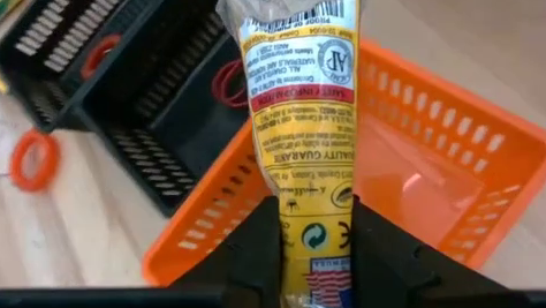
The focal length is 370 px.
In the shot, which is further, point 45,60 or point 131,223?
point 45,60

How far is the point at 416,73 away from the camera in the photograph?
0.516ft

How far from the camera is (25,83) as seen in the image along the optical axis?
281 millimetres

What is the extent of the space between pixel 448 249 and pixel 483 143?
0.052 meters

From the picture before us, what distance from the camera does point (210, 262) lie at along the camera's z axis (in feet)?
0.221

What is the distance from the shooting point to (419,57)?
8.55 inches

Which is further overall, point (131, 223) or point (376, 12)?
point (131, 223)

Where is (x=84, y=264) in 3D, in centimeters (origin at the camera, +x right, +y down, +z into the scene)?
(-13.3, 7.8, 26.4)

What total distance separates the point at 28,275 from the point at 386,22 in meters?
0.313

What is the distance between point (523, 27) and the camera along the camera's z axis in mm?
200

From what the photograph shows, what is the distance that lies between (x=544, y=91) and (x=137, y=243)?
0.256m

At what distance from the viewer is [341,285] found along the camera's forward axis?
0.083 meters

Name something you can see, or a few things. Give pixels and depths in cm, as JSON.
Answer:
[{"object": "yellow crayon packet", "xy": [303, 88], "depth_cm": 8.3}, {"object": "orange basket", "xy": [478, 187], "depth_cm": 18.5}]

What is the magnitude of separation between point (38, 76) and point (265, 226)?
300mm

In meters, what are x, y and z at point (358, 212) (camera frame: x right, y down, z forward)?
(0.021, 0.014, 0.091)

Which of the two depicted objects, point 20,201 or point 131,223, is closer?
point 131,223

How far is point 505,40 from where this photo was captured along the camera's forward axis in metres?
0.202

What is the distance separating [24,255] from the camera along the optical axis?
0.940ft
